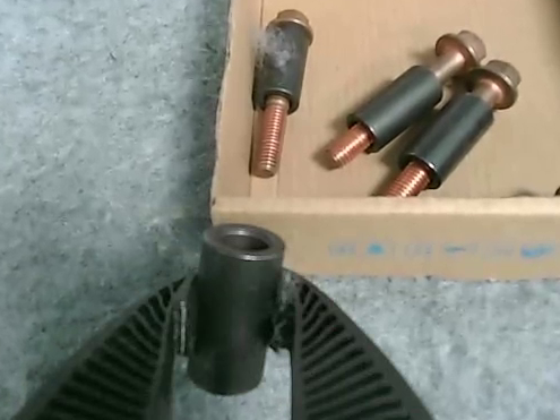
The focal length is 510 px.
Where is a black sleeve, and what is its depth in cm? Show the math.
Pixel: (233, 309)
Endpoints: (209, 392), (251, 225)
Size in pixels = sqrt((251 - 209)^2 + (392 - 225)^2) = 172 px
Actual size: about 4.1 cm
Depth = focal length * actual size / size in pixels = 510 * 4.1 / 172 = 12.2 cm
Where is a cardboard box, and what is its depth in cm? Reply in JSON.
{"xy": [395, 241], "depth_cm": 14.3}
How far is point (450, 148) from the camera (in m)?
0.17
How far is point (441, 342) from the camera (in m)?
0.16
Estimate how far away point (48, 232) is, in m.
0.20
